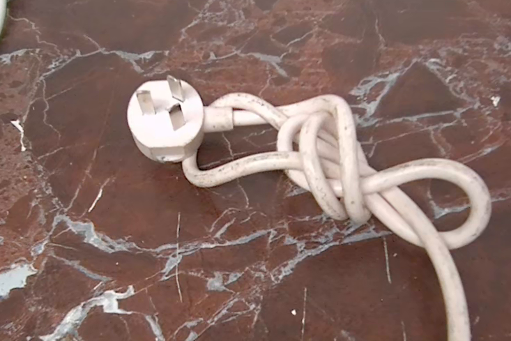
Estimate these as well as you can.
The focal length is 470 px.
**To put the plug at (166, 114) dead centre, is aiming the camera a bit more to the left the correct fix?**
yes

**Poking the plug so it moves away from the image's vertical centre line: left or right side?**
right

